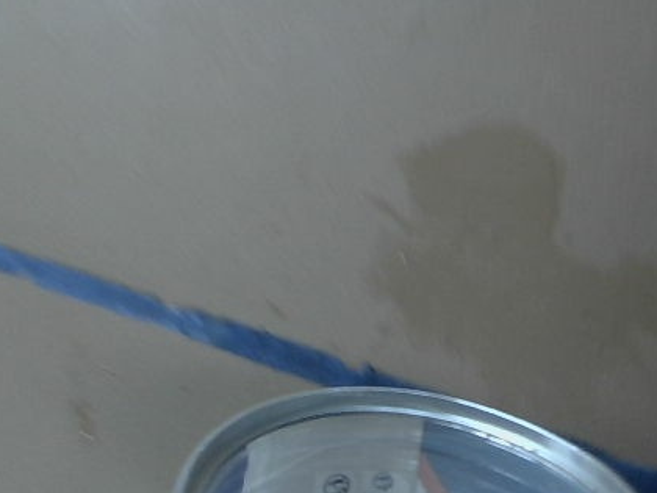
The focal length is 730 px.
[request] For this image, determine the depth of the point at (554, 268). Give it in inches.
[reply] I'd say 8.1 in.
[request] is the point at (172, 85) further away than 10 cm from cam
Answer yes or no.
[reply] yes
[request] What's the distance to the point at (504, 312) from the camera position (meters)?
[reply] 0.210 m, roughly.
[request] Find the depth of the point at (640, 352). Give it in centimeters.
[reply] Roughly 19.9 cm from the viewpoint.
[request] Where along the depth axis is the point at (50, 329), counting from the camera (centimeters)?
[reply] About 26.0 cm from the camera.
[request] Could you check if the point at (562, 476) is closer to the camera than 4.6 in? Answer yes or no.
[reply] no
